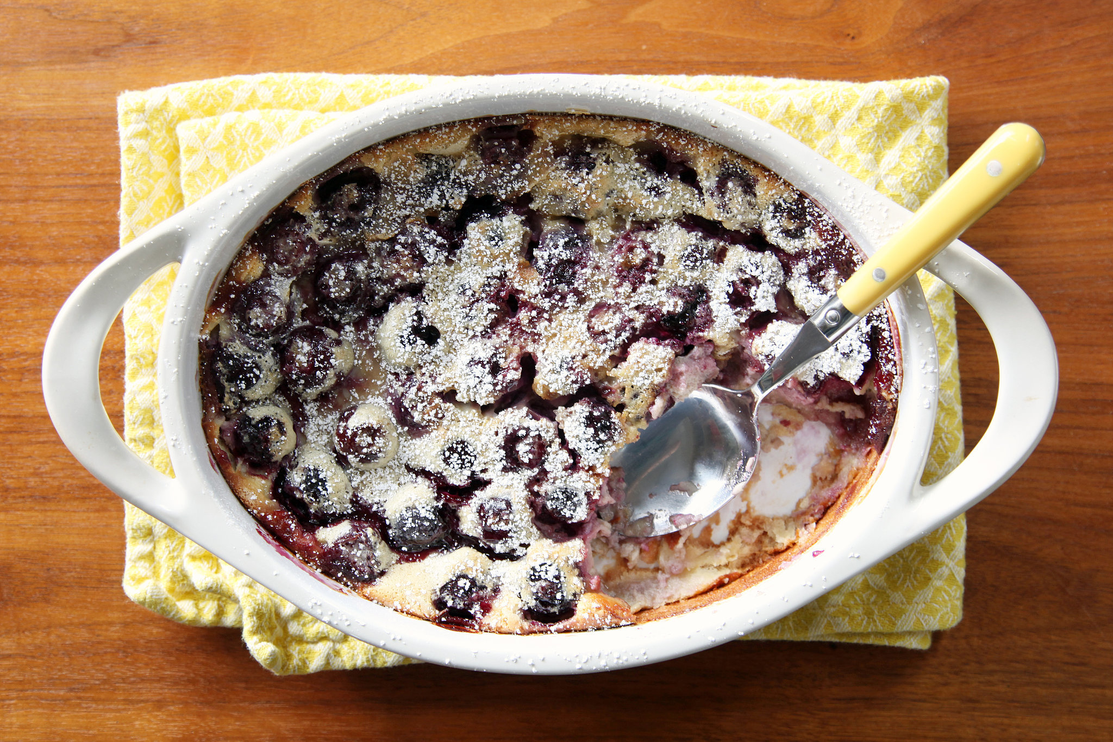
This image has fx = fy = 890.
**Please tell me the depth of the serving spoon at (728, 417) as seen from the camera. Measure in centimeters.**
approximately 32.0 centimeters

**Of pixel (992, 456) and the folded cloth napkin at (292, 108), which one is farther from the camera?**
the folded cloth napkin at (292, 108)

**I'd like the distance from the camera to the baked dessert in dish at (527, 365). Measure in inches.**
approximately 12.7 inches

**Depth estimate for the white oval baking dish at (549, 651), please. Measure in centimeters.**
approximately 29.3 centimeters

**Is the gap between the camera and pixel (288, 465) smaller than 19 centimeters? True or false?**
false

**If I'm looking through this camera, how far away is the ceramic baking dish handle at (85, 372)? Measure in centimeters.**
approximately 27.9 centimeters

